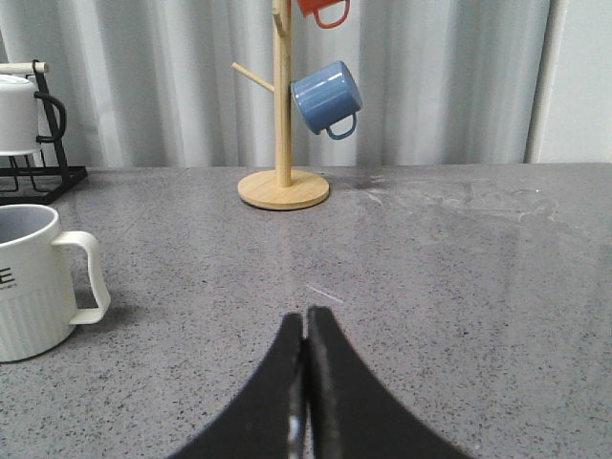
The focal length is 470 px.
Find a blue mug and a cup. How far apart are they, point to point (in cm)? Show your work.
Blue mug: at (325, 98), depth ≈ 55.2 cm
Cup: at (33, 282), depth ≈ 33.4 cm
Gap across the image ≈ 28.5 cm
Depth gap = 55.2 − 33.4 = 21.8 cm
Total distance = √(gap across the image² + depth gap²) = √(28.5² + 21.8²) = 35.9 cm
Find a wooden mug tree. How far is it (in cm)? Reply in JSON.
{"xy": [283, 186], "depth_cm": 63.7}
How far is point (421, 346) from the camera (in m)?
0.354
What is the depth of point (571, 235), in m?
0.517
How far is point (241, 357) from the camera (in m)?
0.348
